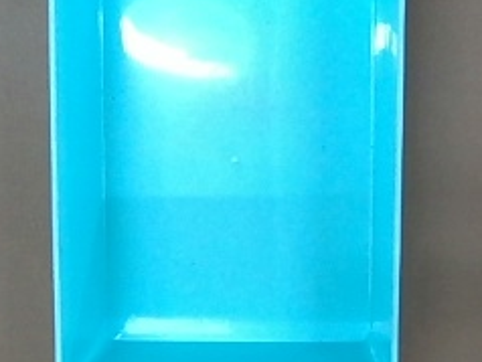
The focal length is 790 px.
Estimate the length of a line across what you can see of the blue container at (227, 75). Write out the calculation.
Real span ≈ 25.0 cm
Edge pixels: (53, 169), (399, 169)
Span in pixels = 399 − 53 = 346 px
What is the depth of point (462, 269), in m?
0.654
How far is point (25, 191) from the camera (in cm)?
64.0
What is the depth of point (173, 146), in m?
0.639
